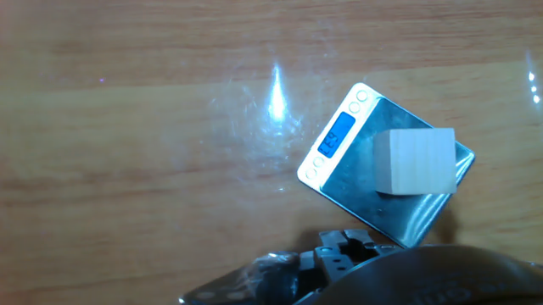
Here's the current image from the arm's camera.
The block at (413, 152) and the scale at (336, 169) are 7.5 centimeters apart.
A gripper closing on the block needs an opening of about 6.2 centimeters.
